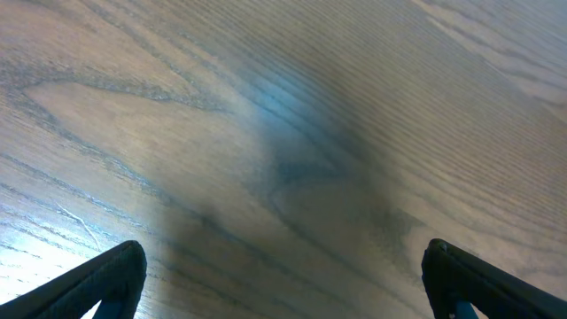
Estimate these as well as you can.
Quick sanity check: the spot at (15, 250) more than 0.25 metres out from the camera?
no
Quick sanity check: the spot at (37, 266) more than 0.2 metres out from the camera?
no
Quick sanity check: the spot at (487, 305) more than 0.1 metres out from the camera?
no
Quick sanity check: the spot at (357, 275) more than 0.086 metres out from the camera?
yes
